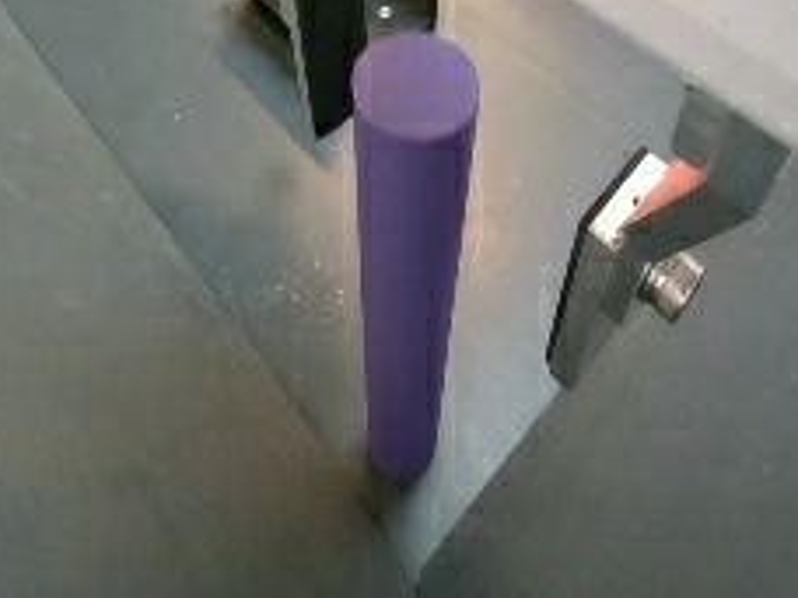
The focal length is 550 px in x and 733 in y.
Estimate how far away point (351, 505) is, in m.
0.226
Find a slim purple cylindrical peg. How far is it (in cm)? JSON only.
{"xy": [414, 96], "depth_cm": 13.2}
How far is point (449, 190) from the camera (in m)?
0.138
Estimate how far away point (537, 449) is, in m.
0.236
